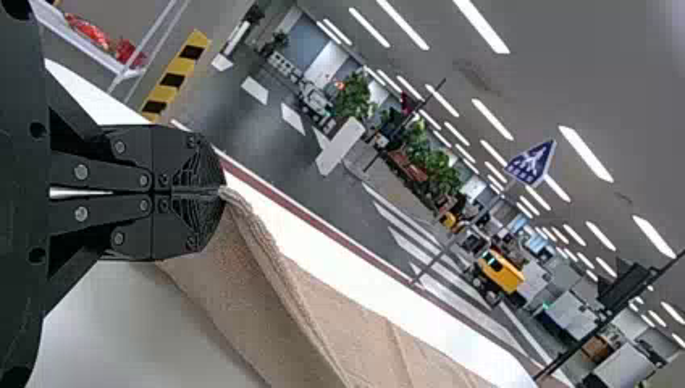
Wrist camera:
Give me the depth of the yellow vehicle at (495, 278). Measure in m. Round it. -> 5.92 m.
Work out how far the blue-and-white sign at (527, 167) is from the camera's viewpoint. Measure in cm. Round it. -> 333 cm.
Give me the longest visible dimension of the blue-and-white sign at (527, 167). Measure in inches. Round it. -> 18 in.
